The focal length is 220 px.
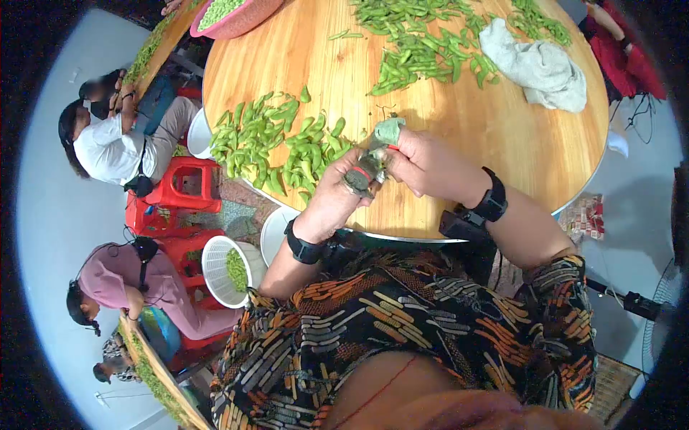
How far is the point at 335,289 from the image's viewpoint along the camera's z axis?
0.767 ft

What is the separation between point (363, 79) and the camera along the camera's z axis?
0.32 m

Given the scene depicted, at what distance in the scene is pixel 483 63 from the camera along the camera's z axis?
26.6 centimetres

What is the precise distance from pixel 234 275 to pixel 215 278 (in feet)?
0.44

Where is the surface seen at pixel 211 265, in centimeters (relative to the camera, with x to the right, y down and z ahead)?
(-85.6, 29.0, 110.5)

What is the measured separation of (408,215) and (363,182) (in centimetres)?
10.8

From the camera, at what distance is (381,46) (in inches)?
12.28

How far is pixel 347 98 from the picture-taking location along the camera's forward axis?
328 millimetres

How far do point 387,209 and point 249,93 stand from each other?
37.5 cm

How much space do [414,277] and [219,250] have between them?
1249mm

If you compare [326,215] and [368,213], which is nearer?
[326,215]

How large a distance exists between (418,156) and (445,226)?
103 millimetres

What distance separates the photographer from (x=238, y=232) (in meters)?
1.27

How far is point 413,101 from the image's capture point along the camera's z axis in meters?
0.30

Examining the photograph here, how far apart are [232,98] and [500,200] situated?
53.7 centimetres

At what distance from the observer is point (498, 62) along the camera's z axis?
24.8 cm

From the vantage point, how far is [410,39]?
28.8cm

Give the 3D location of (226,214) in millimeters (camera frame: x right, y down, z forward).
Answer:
(-842, -17, 1298)

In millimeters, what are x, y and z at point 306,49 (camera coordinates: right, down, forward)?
(-93, -340, 343)
